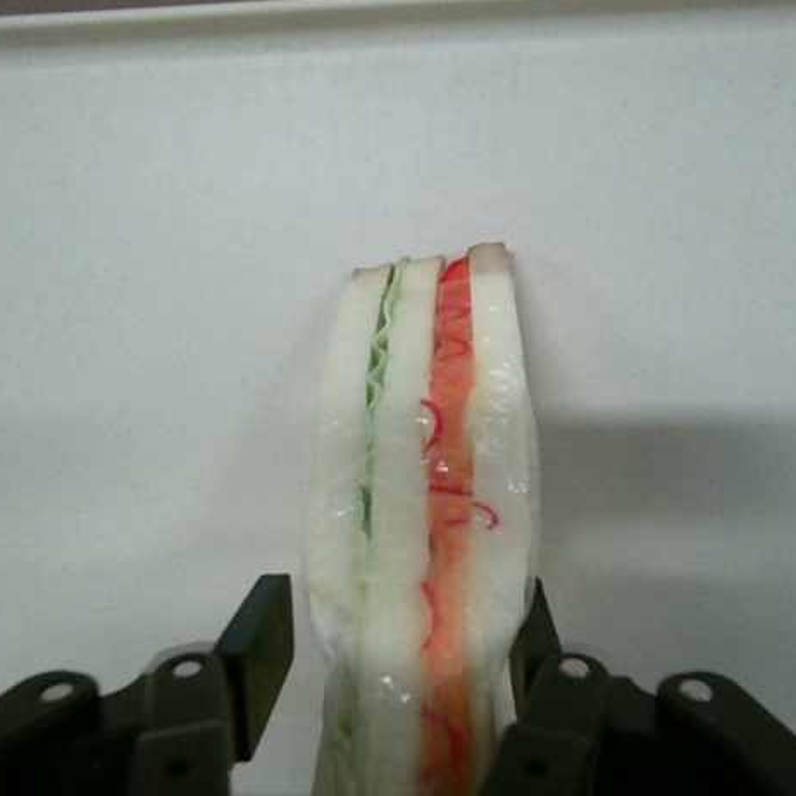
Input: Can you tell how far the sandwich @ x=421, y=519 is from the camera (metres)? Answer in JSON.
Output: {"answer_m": 0.138}
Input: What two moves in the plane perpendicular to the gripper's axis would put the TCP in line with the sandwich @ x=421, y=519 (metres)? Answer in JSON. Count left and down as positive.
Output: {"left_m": -0.006, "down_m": -0.030}
